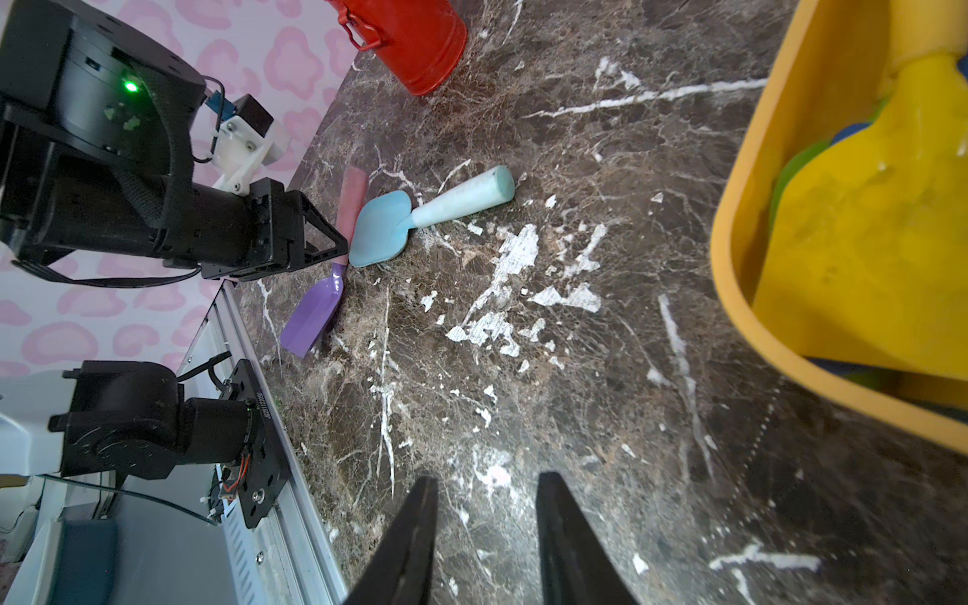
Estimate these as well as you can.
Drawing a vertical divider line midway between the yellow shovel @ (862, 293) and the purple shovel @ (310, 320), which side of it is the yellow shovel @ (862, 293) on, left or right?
Right.

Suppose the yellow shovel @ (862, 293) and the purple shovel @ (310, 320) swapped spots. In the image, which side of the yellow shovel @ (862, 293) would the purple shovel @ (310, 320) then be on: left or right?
Right.

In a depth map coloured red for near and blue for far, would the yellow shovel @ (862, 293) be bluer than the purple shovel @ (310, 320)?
No.

